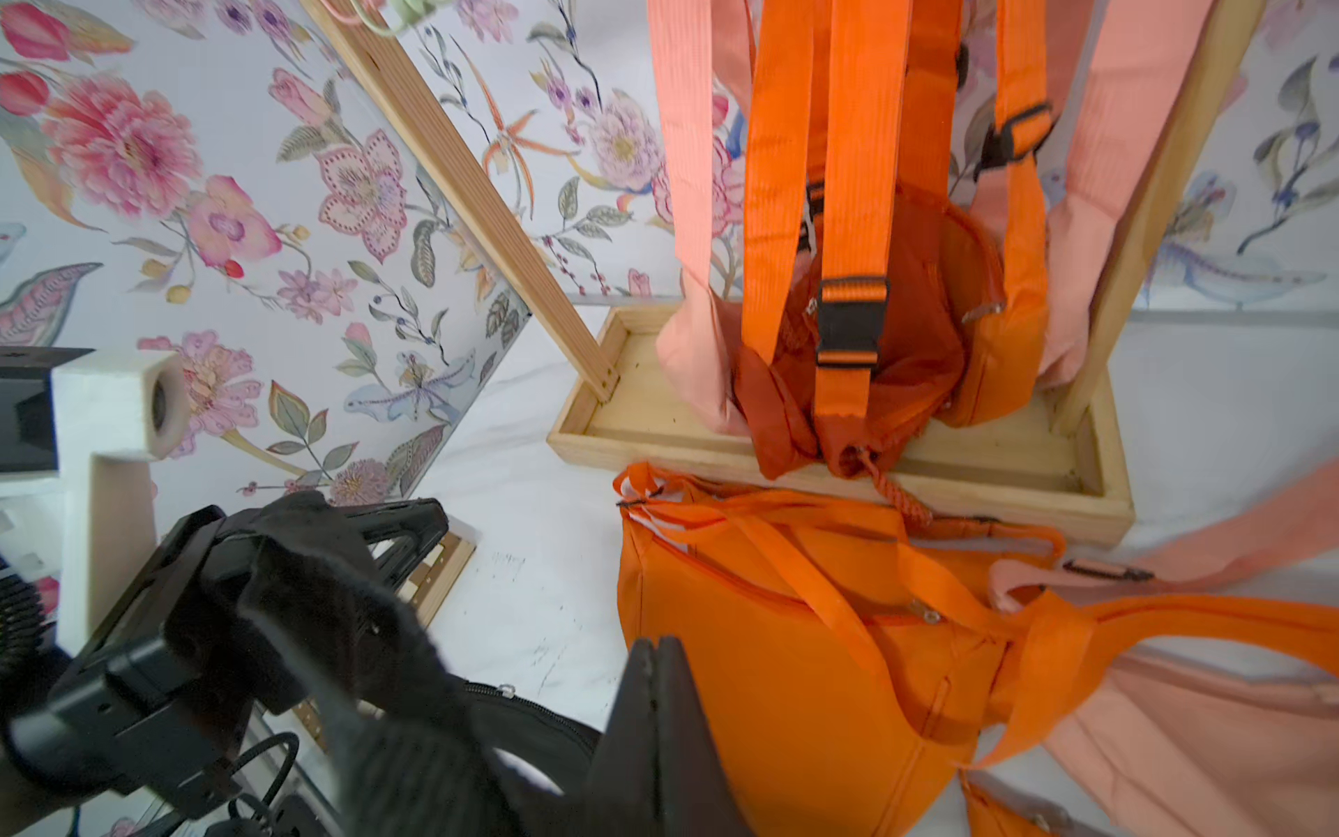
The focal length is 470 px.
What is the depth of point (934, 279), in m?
0.41
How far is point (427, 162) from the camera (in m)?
0.42
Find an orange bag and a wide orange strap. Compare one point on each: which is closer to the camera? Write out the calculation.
Orange bag: at (834, 381), depth ≈ 34.1 cm
Wide orange strap: at (778, 126), depth ≈ 26.9 cm
Depths: 26.9 < 34.1
Answer: wide orange strap
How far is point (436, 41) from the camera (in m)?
0.61
